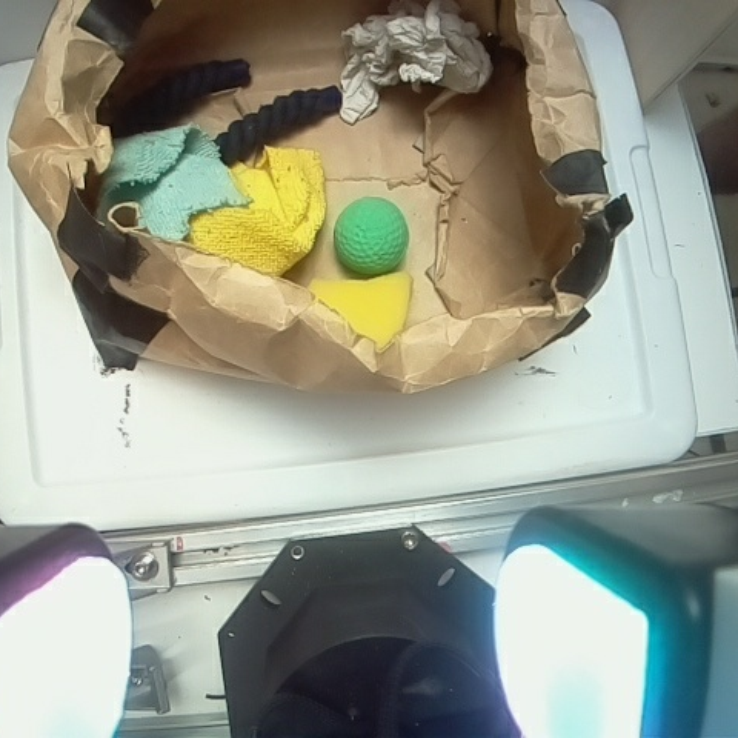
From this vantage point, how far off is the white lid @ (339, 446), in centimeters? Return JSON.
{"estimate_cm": 27.8}
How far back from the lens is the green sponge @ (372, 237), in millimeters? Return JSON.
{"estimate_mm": 260}
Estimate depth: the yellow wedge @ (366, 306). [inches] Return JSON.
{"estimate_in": 10.2}
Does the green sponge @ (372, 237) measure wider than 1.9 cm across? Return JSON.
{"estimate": true}
